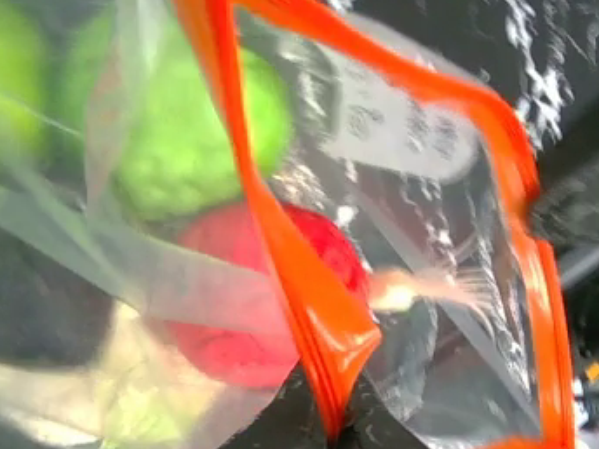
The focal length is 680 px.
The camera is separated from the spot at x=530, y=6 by 472 millimetres.
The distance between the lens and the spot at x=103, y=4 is 326 millimetres.
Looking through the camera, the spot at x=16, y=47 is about 302 millimetres away.
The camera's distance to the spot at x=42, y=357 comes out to 298 millimetres.
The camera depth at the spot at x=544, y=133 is 486 millimetres.
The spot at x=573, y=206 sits 192 millimetres from the camera.
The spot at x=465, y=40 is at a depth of 442 millimetres.
